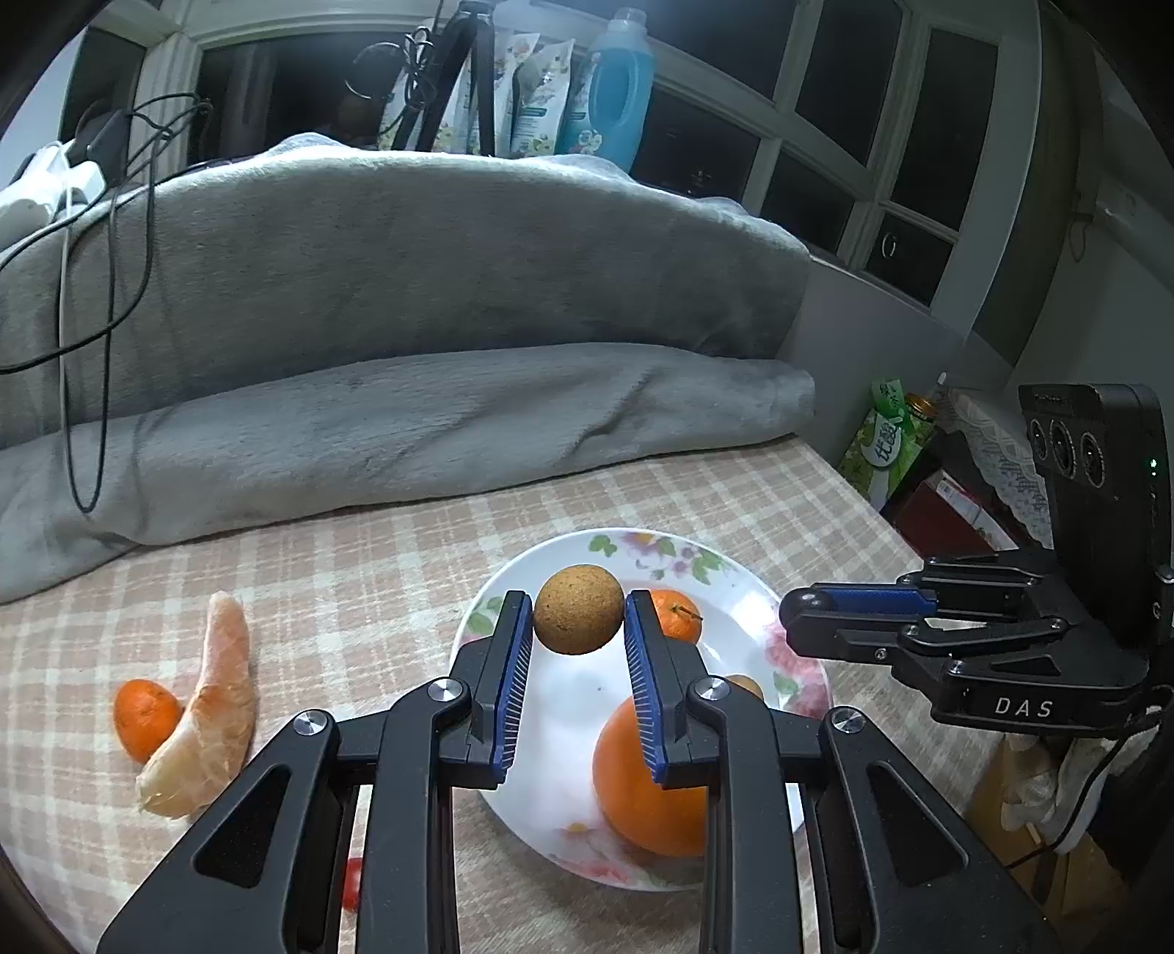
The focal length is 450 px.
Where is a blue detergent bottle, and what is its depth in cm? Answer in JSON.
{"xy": [609, 100], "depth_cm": 45.1}
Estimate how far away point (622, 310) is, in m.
0.319
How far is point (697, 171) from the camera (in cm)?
104.0
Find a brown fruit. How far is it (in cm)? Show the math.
Position in the image: (580, 601)
Edges: (578, 565), (578, 654)
Size in the image = 654 − 565 = 89 px
Real size ≈ 2.4 cm
Distance from the camera = focal length × real size ÷ size in the image = 450 × 2.4 ÷ 89 = 12.1 cm
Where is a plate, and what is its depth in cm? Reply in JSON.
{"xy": [544, 803], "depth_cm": 13.5}
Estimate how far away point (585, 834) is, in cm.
12.8
